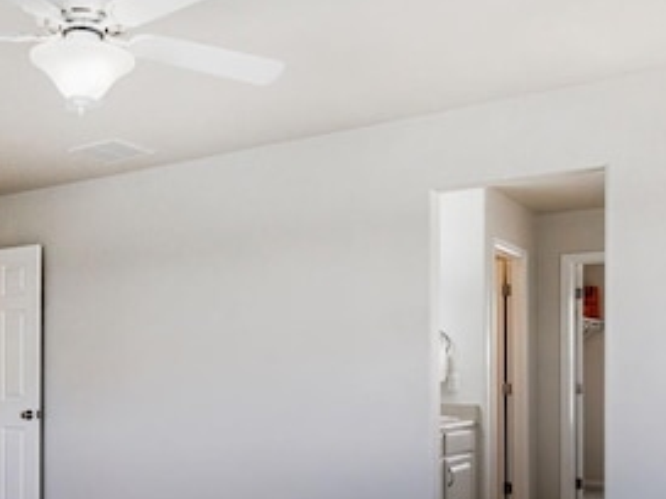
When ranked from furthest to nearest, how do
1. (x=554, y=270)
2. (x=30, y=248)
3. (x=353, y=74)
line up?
(x=554, y=270) → (x=30, y=248) → (x=353, y=74)

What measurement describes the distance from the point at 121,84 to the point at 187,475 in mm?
2336

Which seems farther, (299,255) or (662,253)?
(299,255)

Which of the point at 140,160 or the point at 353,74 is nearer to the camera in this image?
the point at 353,74

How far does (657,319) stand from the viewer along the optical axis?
12.6ft

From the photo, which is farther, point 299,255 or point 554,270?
point 554,270

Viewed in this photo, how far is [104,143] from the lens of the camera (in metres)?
4.58

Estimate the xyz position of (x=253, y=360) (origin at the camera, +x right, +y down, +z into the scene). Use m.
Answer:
(-0.45, 0.63, 4.72)

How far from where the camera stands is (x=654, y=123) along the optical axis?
396cm

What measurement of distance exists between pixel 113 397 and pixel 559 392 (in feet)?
11.1

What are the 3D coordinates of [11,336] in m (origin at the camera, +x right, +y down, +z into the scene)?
(-2.20, 0.58, 5.48)

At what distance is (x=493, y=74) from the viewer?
3906 mm

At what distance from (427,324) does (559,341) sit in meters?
2.72

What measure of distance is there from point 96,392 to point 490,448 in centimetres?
254

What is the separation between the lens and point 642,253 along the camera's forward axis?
12.9 feet

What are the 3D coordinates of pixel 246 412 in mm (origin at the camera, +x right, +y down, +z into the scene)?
(-492, 922, 4704)

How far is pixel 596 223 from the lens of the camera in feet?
22.1

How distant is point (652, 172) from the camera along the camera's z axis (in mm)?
3947

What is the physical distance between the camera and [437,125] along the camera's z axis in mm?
4398

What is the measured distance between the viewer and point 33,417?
17.5 feet

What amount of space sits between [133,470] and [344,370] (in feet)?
5.14

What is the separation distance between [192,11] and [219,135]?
159 centimetres

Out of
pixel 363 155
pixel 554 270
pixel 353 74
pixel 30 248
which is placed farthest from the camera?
pixel 554 270
